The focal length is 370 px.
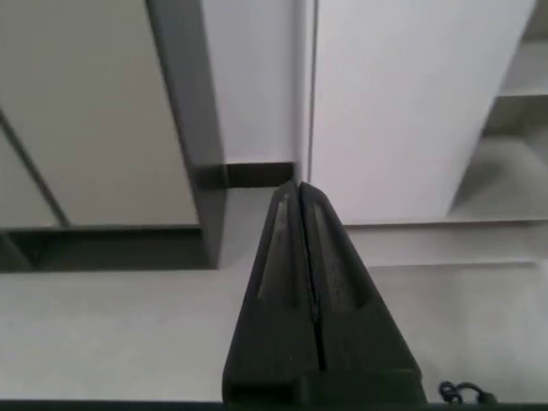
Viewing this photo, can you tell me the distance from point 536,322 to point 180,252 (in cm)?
49.3

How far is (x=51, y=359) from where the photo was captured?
0.469 metres

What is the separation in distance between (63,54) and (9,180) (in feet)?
0.609

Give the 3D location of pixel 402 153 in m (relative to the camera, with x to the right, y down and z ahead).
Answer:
(0.136, -0.055, 0.400)

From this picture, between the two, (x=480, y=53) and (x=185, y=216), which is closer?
(x=480, y=53)

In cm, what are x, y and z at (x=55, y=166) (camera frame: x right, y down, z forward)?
(-24.1, -4.3, 40.6)

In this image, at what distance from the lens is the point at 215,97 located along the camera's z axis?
0.562 m

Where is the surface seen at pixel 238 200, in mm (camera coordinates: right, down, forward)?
(-62, -8, 642)

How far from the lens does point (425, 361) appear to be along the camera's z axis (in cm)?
46.7

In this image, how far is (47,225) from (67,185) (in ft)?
0.285

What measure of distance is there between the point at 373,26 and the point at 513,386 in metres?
0.438

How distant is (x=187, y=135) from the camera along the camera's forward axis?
0.396m

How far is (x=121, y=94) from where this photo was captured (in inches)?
13.66

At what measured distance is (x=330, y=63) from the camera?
32.6cm

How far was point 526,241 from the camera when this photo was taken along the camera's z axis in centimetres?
55.4

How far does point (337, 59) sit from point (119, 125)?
8.57 inches

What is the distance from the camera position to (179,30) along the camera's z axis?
37.5cm

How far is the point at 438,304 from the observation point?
516 millimetres

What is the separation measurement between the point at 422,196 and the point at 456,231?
16.3 centimetres
